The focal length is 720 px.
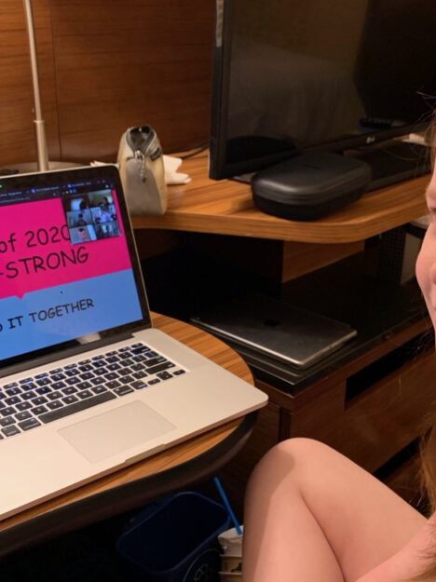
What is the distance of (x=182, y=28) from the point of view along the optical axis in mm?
1409

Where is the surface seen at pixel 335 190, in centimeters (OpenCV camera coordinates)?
(19, -16, 113)

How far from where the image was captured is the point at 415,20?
145 centimetres

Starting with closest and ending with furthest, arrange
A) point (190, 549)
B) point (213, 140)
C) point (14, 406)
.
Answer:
point (14, 406), point (213, 140), point (190, 549)

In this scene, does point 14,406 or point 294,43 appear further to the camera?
point 294,43

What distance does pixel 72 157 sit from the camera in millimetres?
1308

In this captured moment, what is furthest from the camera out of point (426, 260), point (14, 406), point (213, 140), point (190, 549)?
point (190, 549)

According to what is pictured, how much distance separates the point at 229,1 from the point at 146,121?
0.41m

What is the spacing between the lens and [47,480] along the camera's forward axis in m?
0.71

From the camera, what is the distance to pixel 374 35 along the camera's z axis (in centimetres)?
136

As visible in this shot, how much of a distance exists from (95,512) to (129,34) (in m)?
0.93

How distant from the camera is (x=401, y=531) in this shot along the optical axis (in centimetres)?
94

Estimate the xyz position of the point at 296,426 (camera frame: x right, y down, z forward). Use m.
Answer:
(0.12, 0.21, 1.13)

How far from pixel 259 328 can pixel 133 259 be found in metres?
0.29

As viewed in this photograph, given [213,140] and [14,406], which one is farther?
[213,140]

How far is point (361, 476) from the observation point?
39.8 inches

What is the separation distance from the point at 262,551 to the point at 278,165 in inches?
24.1

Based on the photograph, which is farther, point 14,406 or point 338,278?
point 338,278

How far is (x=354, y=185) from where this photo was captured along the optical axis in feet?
3.87

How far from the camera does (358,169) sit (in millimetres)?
1213

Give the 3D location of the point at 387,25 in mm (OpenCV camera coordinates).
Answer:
(332, -522, 1382)

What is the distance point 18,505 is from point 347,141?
973 mm

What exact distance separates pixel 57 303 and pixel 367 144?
79cm
